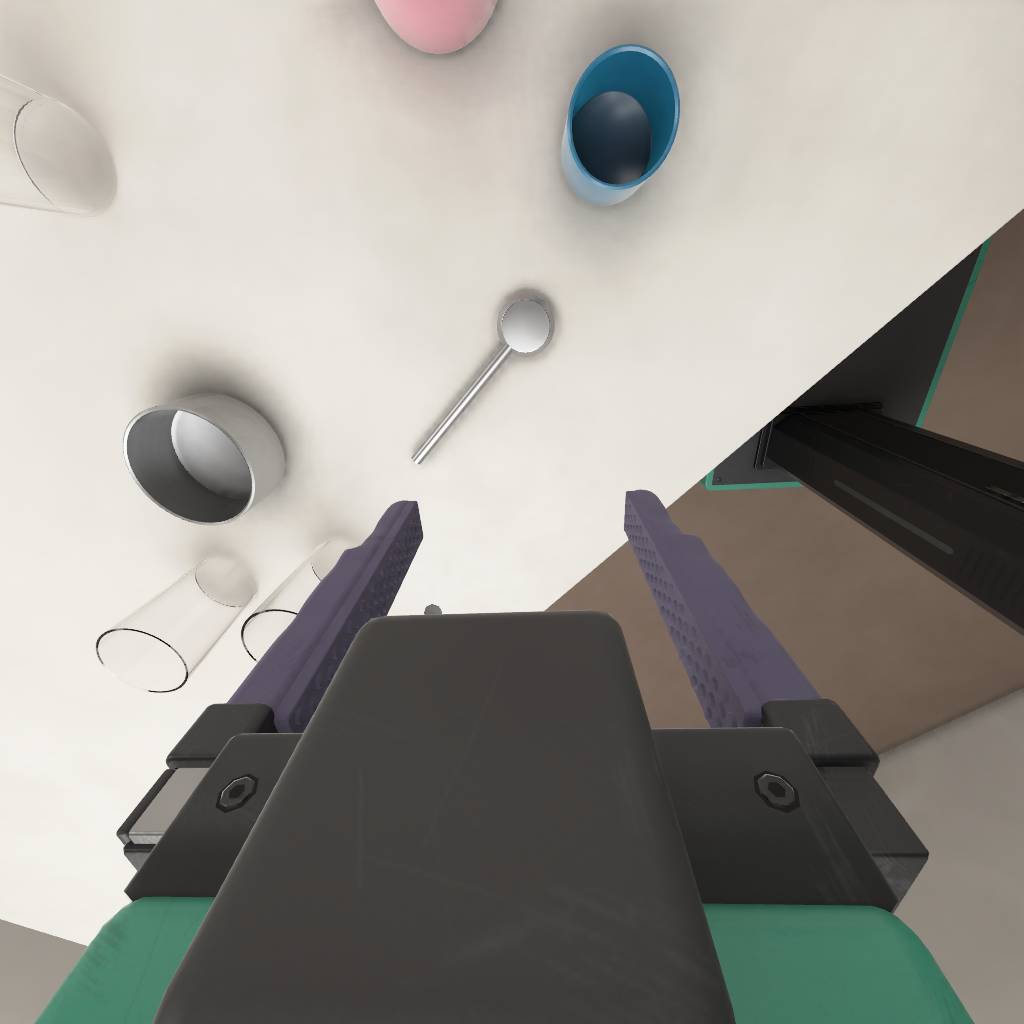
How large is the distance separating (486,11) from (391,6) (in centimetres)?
5.6

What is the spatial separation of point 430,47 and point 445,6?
40 mm

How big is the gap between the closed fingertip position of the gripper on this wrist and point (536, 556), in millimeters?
251

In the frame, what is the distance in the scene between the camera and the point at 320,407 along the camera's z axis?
355 millimetres

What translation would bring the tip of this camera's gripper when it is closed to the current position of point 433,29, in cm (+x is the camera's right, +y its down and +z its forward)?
(-4.6, -26.1, 5.9)

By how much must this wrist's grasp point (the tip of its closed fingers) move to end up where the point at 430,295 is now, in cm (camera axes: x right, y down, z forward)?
(-6.4, -16.2, 14.6)

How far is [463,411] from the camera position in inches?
13.61

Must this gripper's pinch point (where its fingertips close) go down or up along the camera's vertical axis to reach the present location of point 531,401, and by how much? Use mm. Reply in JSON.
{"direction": "up", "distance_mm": 92}

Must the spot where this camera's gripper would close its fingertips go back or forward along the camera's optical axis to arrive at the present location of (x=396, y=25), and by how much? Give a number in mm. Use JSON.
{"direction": "forward", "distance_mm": 66}

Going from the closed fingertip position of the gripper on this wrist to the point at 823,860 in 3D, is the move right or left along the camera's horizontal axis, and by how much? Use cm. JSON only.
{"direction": "right", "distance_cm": 2.9}

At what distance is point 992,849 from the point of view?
128.1 cm

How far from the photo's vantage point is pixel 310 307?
12.63 inches

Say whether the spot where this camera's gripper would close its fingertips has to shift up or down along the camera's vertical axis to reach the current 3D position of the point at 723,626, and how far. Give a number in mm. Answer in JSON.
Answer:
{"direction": "down", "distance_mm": 23}

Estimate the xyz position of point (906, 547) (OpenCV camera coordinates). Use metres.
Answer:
(0.488, 0.044, 0.522)

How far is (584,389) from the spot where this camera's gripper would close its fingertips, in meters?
0.207

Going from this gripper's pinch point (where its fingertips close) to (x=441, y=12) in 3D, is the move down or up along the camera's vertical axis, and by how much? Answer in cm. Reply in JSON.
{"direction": "up", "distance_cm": 25.6}

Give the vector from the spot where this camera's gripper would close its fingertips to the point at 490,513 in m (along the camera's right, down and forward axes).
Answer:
(-0.024, 0.000, 0.227)

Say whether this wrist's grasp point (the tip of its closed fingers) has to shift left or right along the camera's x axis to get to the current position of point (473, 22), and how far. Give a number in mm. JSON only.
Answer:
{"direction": "left", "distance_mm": 25}

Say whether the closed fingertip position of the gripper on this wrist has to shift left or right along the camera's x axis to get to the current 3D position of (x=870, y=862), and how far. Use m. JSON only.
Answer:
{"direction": "right", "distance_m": 0.033}

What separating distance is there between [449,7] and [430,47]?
38 millimetres
